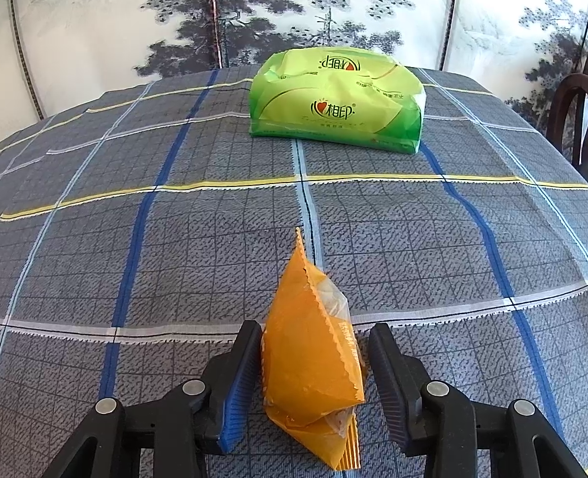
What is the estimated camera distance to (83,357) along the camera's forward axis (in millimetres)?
118

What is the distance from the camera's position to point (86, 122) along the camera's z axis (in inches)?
12.62

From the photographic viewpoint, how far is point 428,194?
18.8cm

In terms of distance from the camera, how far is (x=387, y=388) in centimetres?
7.9

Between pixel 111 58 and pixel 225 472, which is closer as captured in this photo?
pixel 225 472

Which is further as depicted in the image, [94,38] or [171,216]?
[94,38]

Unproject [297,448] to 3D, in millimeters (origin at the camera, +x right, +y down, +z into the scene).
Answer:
(0, 79, 95)

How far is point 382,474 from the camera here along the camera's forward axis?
8.5 centimetres

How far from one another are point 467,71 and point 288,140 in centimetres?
63.9

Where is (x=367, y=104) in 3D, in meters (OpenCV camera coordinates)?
(0.051, -0.097, 0.198)

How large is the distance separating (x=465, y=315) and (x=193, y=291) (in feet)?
0.443

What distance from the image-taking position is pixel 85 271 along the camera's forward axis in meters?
0.154

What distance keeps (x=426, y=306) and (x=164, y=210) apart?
6.47 inches

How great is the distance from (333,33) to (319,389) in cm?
61.7

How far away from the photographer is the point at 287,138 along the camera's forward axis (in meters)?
0.238

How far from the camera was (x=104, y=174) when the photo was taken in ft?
0.732

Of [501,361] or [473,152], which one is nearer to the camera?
[501,361]
